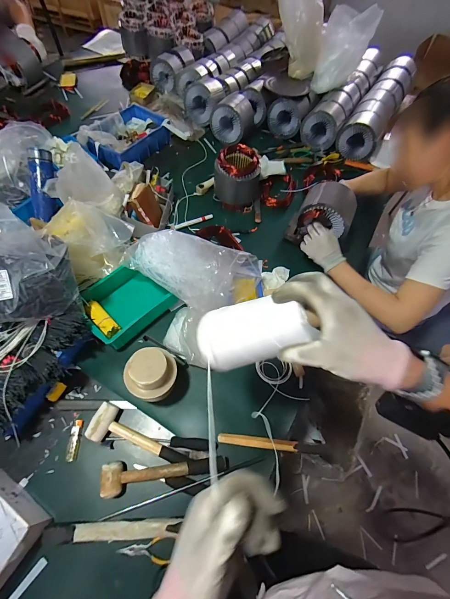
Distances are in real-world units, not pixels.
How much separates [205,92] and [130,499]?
1454 mm

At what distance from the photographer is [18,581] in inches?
20.54

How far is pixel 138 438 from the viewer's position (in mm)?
637

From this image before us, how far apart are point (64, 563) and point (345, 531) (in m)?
1.167

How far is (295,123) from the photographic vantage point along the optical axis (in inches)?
48.58

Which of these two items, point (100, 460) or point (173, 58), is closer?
point (100, 460)

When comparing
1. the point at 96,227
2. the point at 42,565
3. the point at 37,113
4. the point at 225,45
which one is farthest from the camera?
the point at 225,45

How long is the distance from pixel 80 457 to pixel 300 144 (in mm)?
1437

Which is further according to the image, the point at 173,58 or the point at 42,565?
the point at 173,58

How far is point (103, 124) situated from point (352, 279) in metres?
1.138

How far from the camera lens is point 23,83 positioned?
1.218 metres

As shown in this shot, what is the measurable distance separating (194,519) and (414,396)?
0.253m

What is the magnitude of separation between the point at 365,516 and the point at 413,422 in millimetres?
1272

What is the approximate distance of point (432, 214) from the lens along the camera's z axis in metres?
0.754

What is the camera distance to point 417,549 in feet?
3.908

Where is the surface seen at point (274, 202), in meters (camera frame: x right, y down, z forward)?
(0.190, -0.376, 1.072)

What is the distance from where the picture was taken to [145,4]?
1.608 metres

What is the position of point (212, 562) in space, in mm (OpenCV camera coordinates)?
(-10, 217, 229)

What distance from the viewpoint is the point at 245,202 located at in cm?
102.5

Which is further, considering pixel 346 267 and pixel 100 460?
pixel 346 267

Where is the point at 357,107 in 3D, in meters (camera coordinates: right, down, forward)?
(0.606, -0.881, 1.273)

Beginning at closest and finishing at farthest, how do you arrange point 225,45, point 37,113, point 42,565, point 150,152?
1. point 42,565
2. point 150,152
3. point 37,113
4. point 225,45

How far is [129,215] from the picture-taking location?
2.842ft
